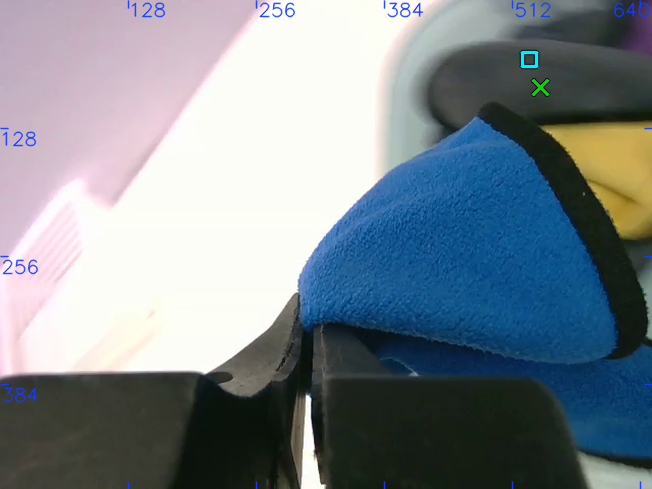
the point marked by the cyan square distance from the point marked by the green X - 0.023 meters
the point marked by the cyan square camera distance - 0.274 meters
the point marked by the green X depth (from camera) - 0.267 meters
